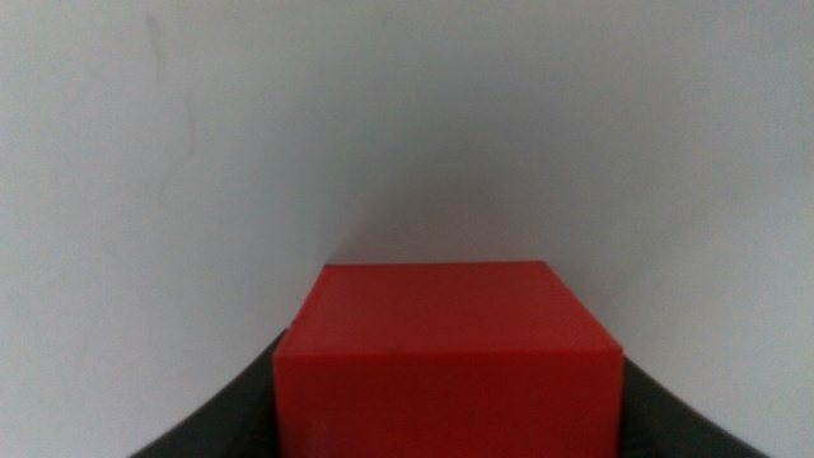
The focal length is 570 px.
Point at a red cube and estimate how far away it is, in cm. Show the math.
Pixel: (448, 360)
Opposite edges: (274, 360), (622, 360)
Apparent size = 622 - 274 = 348 px
Physical size ≈ 5.4 cm
Distance = focal length × physical size / apparent size = 570 × 5.4 / 348 = 8.8 cm
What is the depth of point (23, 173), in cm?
12.5
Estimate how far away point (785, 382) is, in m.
0.132
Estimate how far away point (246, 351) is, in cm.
13.2
